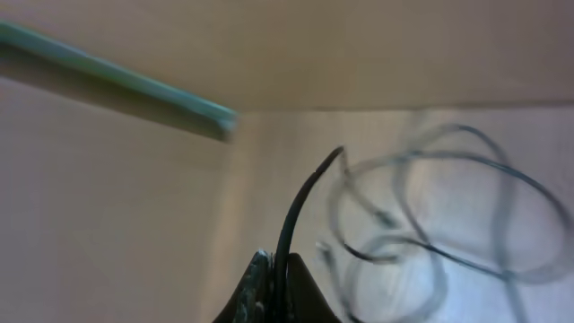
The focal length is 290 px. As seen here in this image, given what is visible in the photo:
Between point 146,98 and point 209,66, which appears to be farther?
point 146,98

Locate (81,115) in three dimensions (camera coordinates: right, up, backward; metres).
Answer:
(-0.307, 0.068, -0.435)

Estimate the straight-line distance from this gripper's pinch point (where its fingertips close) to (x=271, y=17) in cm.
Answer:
22.1

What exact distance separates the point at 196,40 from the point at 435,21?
0.235 meters

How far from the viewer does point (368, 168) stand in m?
0.427

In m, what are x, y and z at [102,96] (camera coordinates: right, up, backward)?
(-0.288, 0.101, -0.458)

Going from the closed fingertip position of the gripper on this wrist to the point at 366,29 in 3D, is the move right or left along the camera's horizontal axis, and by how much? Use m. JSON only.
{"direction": "right", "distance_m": 0.069}

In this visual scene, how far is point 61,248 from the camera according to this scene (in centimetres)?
42.8

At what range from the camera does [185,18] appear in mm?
273

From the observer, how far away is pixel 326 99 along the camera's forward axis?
0.436 metres

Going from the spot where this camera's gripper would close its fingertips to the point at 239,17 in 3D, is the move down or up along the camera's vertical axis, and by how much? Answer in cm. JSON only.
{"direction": "up", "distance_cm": 16.2}

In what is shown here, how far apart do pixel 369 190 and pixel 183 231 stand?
37.7 cm

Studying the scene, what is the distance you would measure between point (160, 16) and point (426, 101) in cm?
32.4

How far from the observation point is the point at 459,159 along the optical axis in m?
0.359

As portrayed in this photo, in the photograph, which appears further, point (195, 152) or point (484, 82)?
point (195, 152)

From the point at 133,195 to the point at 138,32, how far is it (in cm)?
28.9

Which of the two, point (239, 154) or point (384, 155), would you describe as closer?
point (384, 155)

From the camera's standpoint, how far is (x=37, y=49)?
0.396 metres

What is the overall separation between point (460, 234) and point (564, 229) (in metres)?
0.092

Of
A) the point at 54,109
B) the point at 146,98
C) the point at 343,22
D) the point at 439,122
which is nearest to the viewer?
the point at 343,22

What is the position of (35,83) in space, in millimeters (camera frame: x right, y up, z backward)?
(-340, 104, -394)

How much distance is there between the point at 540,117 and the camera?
0.319 m

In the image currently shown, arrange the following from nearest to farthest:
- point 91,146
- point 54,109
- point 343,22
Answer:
point 343,22
point 54,109
point 91,146

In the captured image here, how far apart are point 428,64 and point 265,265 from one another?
0.274 metres

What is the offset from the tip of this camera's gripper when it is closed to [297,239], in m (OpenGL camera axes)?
(0.021, -0.095, -0.385)

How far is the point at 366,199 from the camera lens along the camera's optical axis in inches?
16.58

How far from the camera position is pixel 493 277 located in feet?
1.047
